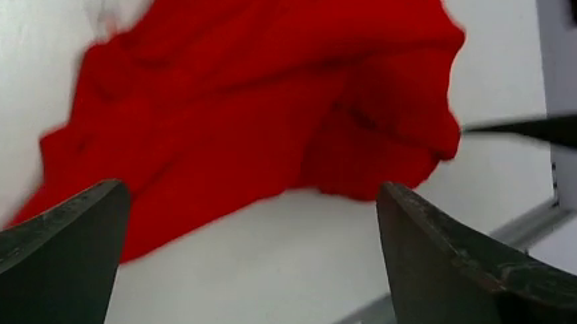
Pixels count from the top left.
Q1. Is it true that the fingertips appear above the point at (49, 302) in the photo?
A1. yes

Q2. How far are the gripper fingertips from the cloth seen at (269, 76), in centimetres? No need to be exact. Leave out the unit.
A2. 25

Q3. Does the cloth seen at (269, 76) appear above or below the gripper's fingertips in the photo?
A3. above

